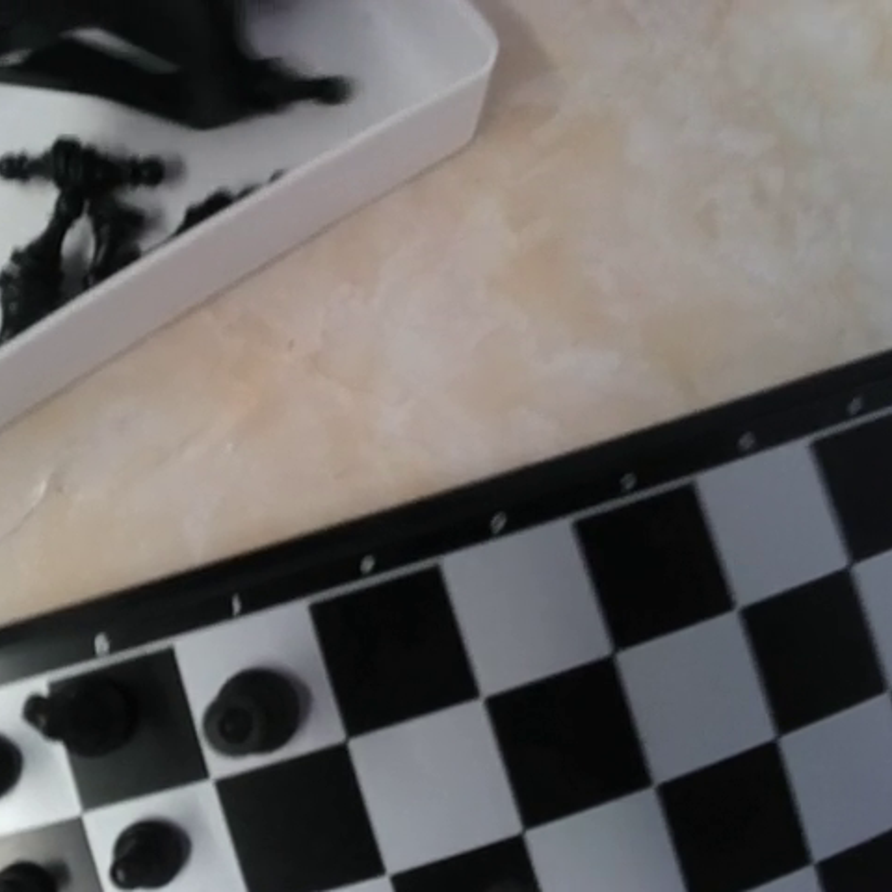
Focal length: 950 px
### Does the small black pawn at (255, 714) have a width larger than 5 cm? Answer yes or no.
no

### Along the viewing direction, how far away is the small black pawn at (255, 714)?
~20.3 cm

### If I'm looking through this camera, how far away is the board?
~20.7 cm

